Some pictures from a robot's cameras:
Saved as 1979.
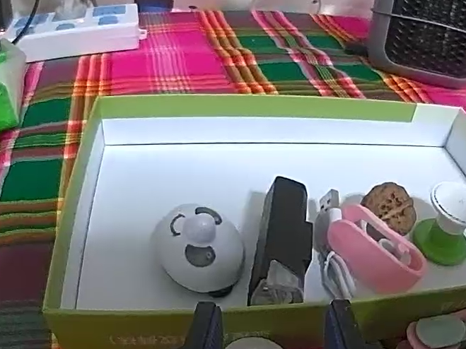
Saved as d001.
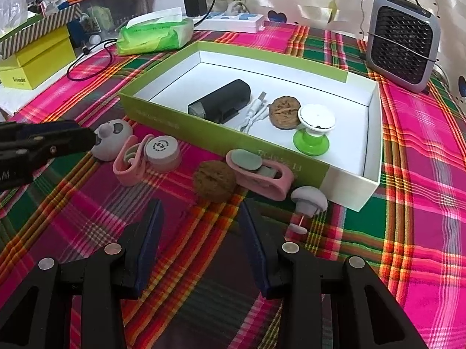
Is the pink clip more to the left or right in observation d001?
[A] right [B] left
[B] left
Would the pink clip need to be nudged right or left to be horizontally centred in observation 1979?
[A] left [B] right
[A] left
